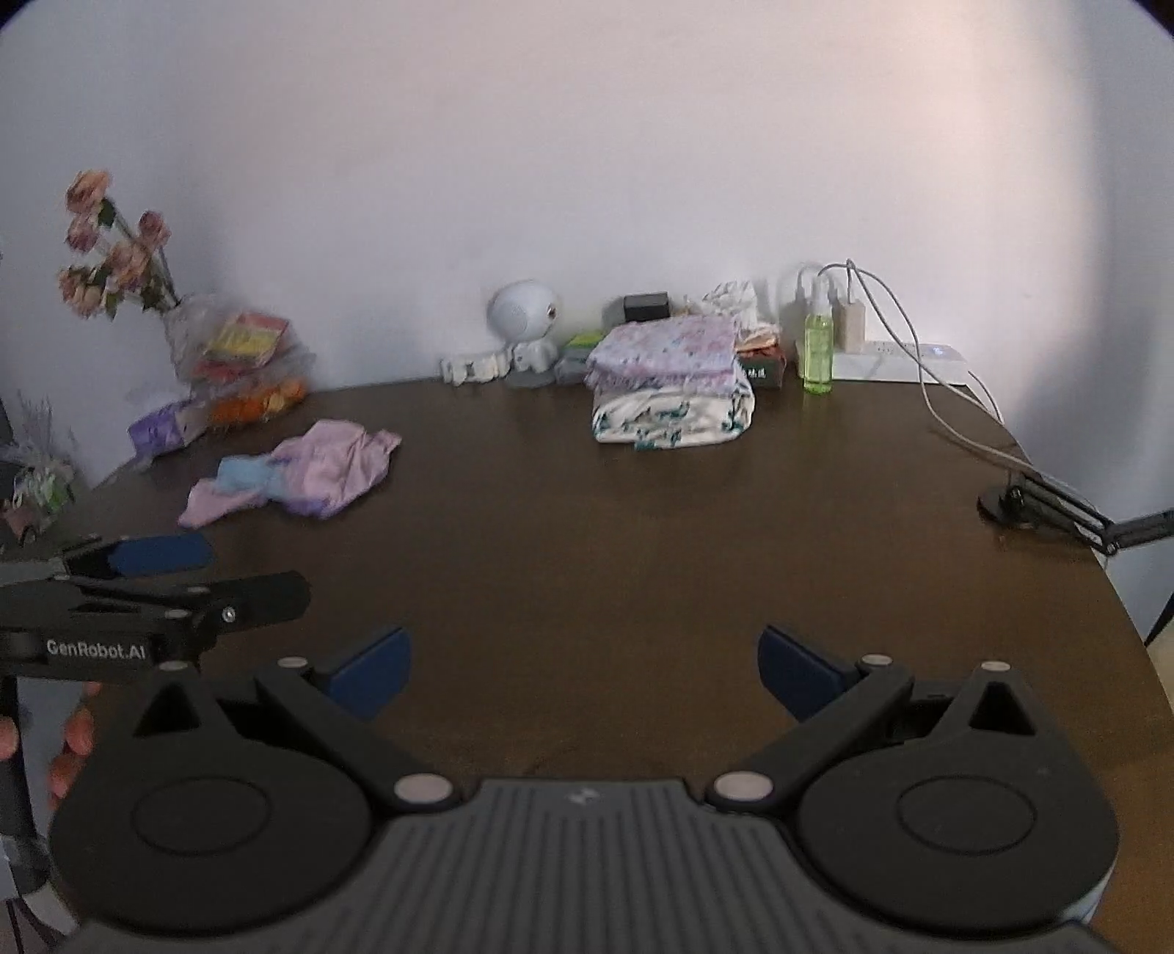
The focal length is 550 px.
Prompt: One person says the white round-headed robot figurine is left of the white power strip in the camera view; another says right. Which word did the mistaken person use: left or right?
Response: right

Prompt: From the camera's spot, on which side of the white power strip should I tell someone to look for the white round-headed robot figurine, right or left?
Response: left

